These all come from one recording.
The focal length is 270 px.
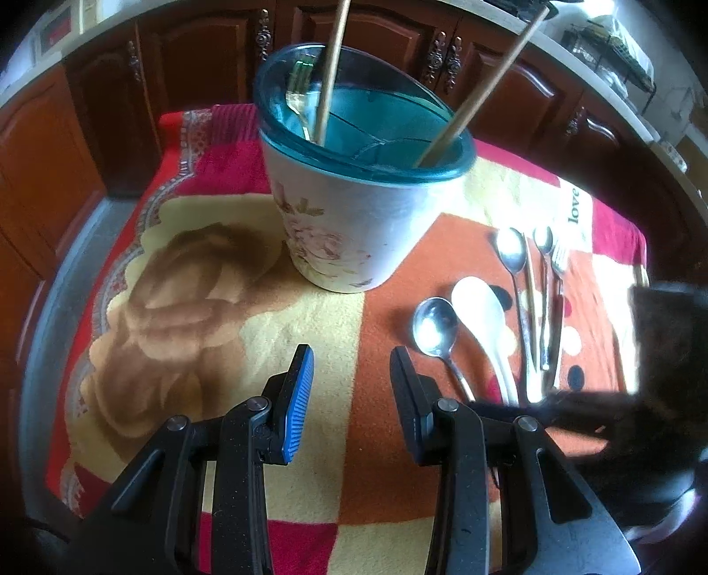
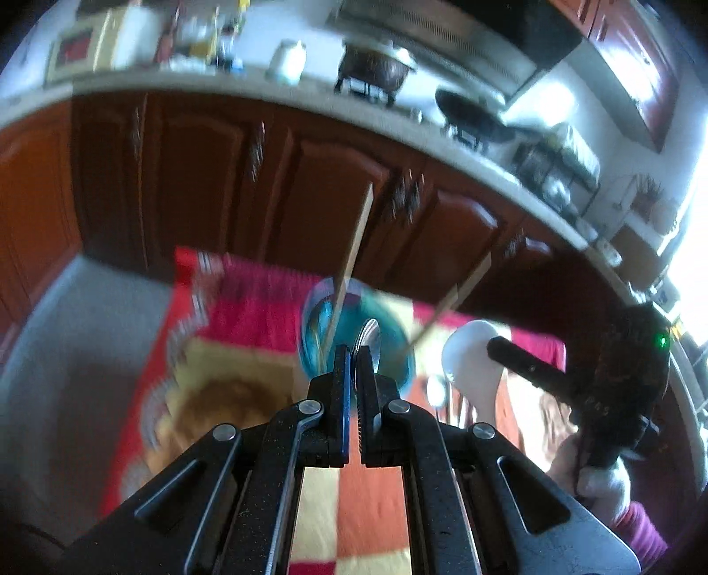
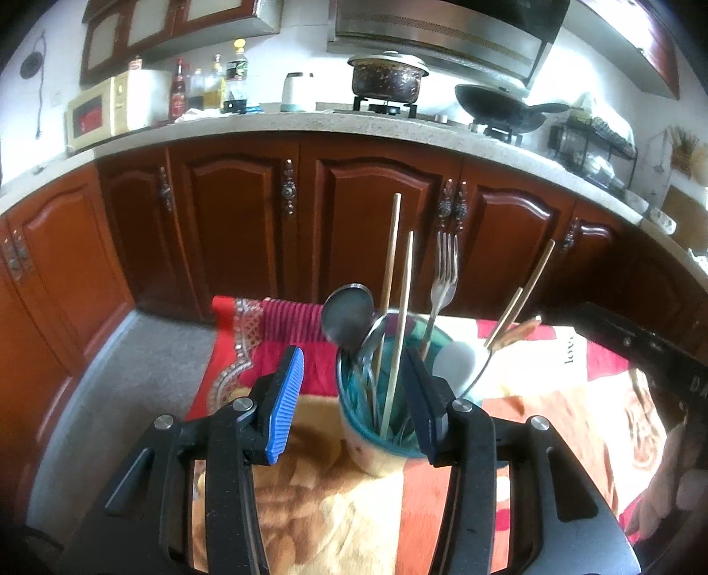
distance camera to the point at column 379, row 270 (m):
0.78
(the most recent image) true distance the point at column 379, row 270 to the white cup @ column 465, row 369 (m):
0.59
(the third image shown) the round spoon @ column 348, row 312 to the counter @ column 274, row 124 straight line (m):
0.56
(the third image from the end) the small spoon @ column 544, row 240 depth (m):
0.27
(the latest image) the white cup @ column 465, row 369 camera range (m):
0.20
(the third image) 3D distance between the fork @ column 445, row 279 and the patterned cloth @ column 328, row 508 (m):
0.25
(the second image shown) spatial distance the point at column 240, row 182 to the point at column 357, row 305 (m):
0.57
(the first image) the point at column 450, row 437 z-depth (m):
0.07
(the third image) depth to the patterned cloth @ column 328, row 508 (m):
0.20
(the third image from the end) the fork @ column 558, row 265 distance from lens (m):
0.26
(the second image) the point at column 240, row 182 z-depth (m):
0.67
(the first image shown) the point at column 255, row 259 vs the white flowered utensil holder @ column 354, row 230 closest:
white flowered utensil holder @ column 354, row 230
